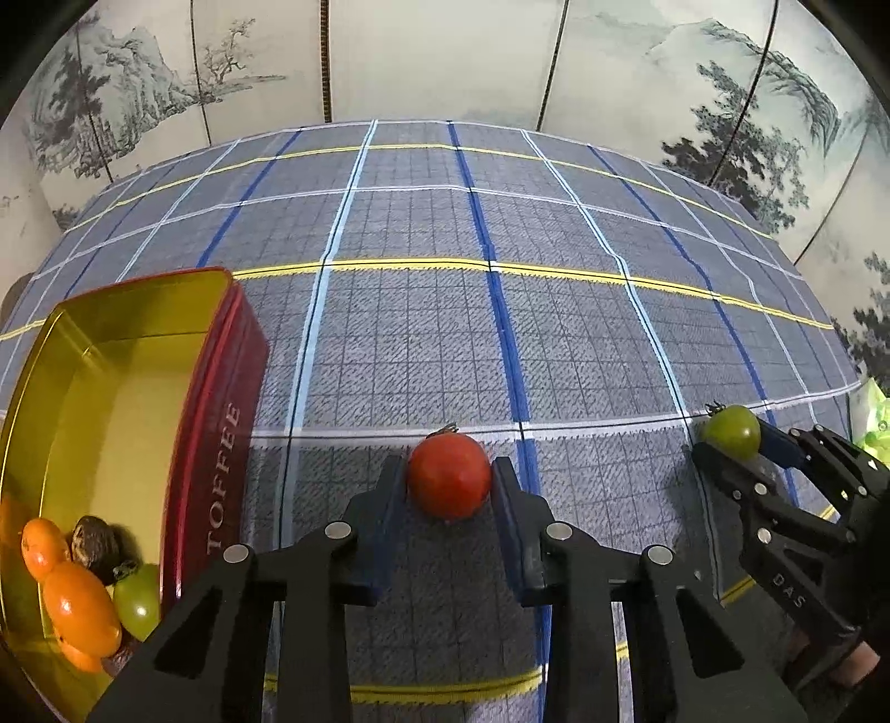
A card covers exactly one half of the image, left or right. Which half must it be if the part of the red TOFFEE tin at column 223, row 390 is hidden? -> left
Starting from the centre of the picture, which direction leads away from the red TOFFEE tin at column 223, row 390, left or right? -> right
